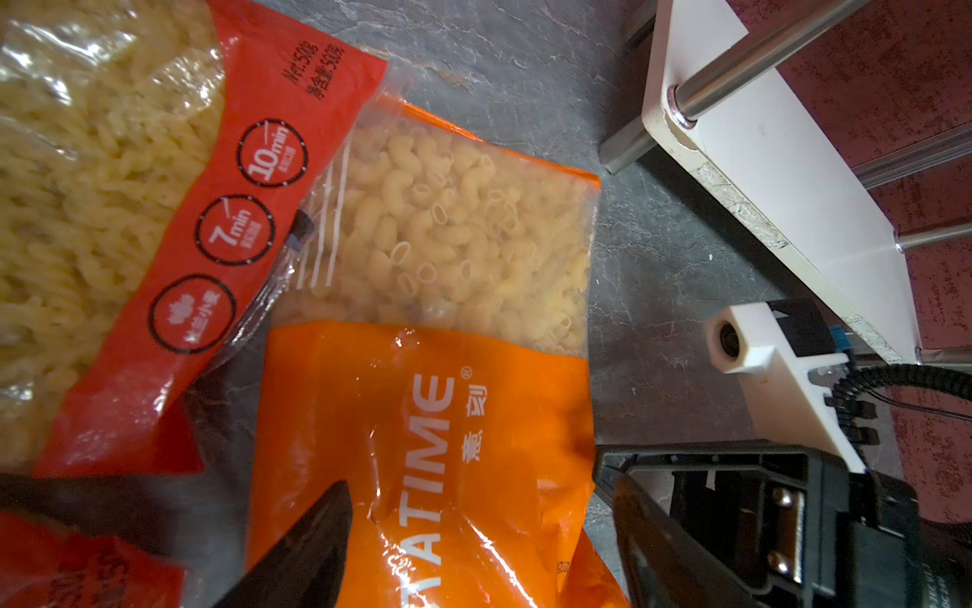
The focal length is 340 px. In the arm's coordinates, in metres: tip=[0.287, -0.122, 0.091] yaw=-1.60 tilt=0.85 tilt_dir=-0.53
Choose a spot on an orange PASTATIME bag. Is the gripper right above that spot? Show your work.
Orange PASTATIME bag: at (427, 397)
Spot straight below the gripper: (433, 476)
Gap right in the image ~ -0.003 m
Gap up in the image ~ 0.025 m
Image right, in the arm's axes = (cos(yaw), sin(yaw)) = (cos(-1.60), sin(-1.60)) = (-0.029, -1.000)
Image up, in the arm's axes = (-sin(yaw), cos(yaw)) = (1.000, -0.029)
Move = gap right * image right + gap up * image up = -0.003 * (-0.029, -1.000) + 0.025 * (1.000, -0.029) = (0.025, 0.002) m
New position = tip + move = (0.287, -0.122) + (0.025, 0.002) = (0.312, -0.120) m
Distance to move = sqrt(0.025**2 + 0.002**2) = 0.025 m
Lined up (within 0.02 m)? 0.025 >= 0.02, so no
